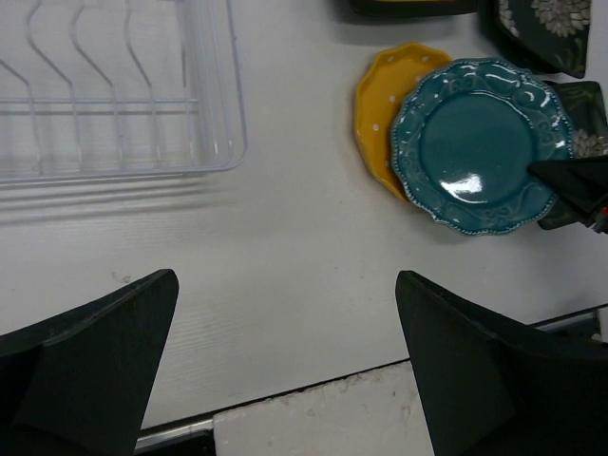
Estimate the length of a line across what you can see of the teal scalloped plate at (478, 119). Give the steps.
Physical span ≈ 20.1 cm
Opposite edges: (446, 223), (517, 68)
Span in the image = √((517 - 446)² + (223 - 68)²) = 170 px
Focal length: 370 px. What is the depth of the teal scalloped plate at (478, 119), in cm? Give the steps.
Depth = focal length · physical span / span in the image = 370 · 20.1 / 170 = 43.7 cm
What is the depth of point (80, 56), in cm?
32.3
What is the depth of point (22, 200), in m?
0.305
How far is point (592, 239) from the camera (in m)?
0.588
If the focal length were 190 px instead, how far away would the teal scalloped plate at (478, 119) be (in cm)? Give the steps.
Depth = focal length · physical span / span in the image = 190 · 20.1 / 170 = 22.5 cm
